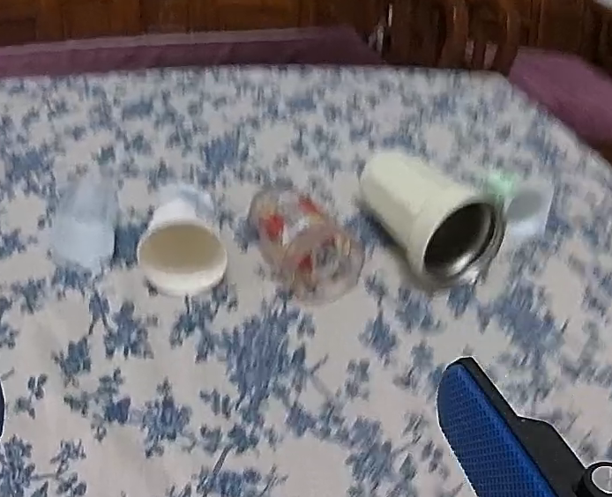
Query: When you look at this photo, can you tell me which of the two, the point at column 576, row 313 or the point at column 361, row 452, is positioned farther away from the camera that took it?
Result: the point at column 576, row 313
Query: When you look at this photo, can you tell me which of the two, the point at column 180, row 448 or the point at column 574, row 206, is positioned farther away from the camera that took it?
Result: the point at column 574, row 206
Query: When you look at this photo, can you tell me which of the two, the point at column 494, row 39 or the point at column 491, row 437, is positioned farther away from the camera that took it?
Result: the point at column 494, row 39
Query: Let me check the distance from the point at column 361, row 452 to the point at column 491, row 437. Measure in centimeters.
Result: around 25.9 cm
